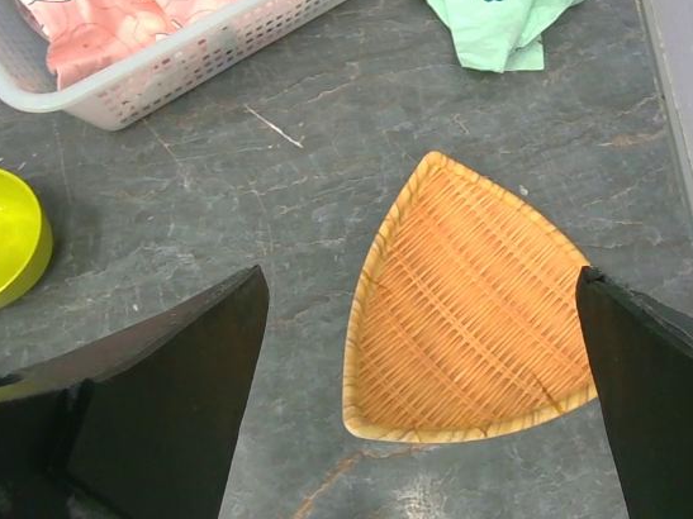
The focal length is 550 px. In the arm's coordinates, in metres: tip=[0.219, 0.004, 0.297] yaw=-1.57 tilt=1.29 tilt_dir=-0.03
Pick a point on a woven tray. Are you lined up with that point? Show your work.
Woven tray: pixel (464, 353)
Where the gripper would land if lowered vertically: (395, 382)
Offset right in the picture ~ 0.053 m
Offset up in the picture ~ 0.024 m
Picture right, in the arm's axes = (cos(yaw), sin(yaw)) = (cos(-1.57), sin(-1.57)) = (0.001, -1.000)
Picture up, in the arm's axes = (-sin(yaw), cos(yaw)) = (1.000, 0.001)
Move = offset right * picture right + offset up * picture up = 0.053 * (0.001, -1.000) + 0.024 * (1.000, 0.001) = (0.024, -0.053) m
Goal = tip + move = (0.219, 0.004) + (0.024, -0.053) = (0.243, -0.049) m
Length of the move = sqrt(0.024**2 + (-0.053)**2) = 0.058 m
Lined up (within 0.02 m)? 0.058 >= 0.02, so no
